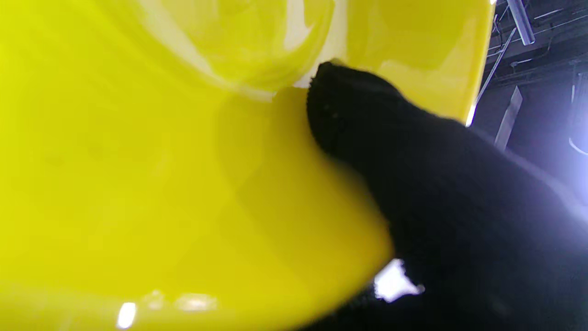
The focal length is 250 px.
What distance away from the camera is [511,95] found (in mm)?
3551

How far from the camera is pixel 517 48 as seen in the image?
3.982 metres

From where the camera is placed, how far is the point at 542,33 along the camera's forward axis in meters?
3.810

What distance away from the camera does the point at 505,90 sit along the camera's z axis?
3.667 m

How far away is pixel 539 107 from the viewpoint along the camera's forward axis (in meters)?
3.241

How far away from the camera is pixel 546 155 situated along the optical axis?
2839 mm

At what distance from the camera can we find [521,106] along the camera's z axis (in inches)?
134.75

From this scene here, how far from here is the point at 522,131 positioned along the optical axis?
10.497 feet
